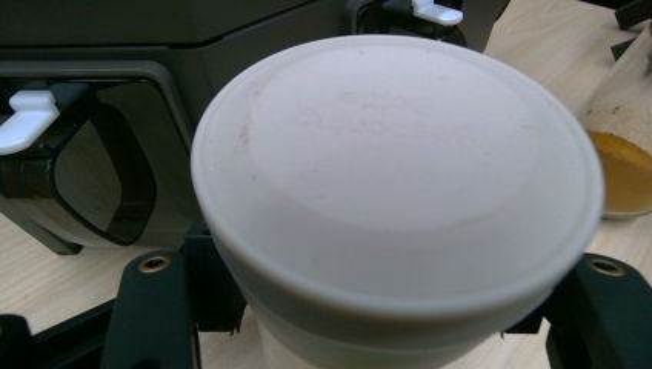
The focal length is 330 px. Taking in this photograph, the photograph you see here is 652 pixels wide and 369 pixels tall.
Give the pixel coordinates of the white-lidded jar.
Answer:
[395, 185]

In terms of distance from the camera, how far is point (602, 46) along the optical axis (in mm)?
371

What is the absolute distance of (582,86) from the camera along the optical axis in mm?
318
